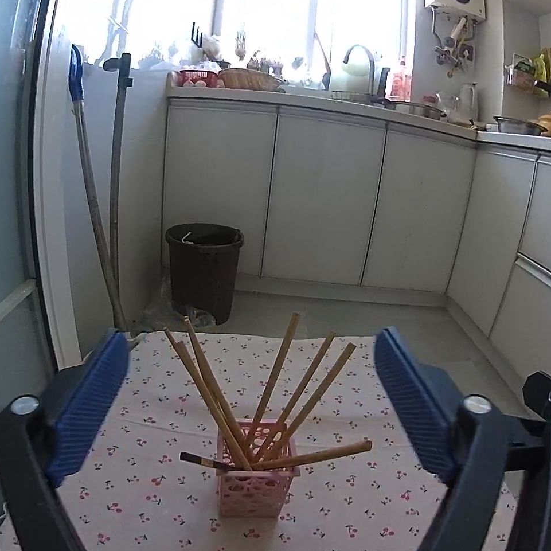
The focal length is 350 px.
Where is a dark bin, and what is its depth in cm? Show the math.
Location: (203, 270)
Edges: (169, 264), (235, 277)
Span in pixels = √((235 - 169)² + (277 - 264)²) = 67 px
Real span ≈ 21.5 cm
Depth = focal length × real span / span in pixels = 350 × 21.5 / 67 = 112.3 cm
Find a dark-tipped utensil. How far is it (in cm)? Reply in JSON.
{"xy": [204, 462], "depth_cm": 23.9}
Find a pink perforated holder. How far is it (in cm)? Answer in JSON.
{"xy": [256, 483], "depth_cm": 27.6}
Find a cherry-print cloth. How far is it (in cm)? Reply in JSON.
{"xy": [161, 526], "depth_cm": 27.4}
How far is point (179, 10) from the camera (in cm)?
110.7
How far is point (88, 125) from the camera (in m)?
0.67
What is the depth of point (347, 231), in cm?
129.6
